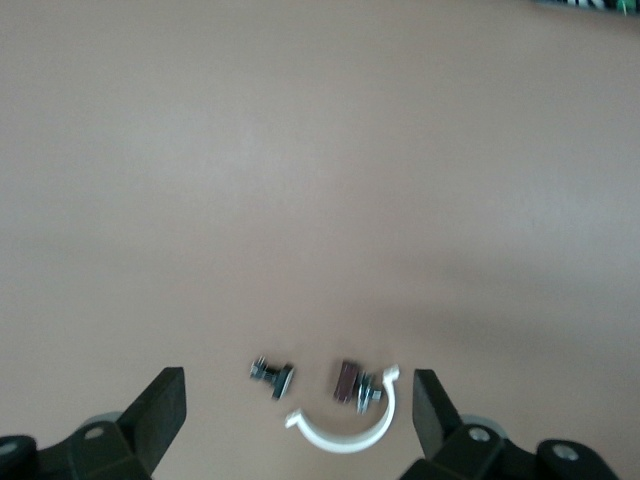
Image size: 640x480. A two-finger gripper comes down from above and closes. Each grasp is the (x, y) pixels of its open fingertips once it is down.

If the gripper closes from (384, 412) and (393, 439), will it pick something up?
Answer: No

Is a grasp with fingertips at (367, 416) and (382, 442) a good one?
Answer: Yes

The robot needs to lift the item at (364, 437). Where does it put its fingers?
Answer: [[363, 423], [377, 443]]

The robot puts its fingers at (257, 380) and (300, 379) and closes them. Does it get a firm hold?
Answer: No

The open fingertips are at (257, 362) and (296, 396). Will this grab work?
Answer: No

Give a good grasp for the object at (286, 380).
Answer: [[269, 398], [273, 361]]

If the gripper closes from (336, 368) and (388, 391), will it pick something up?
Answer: No

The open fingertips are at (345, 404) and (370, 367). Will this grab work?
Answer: Yes

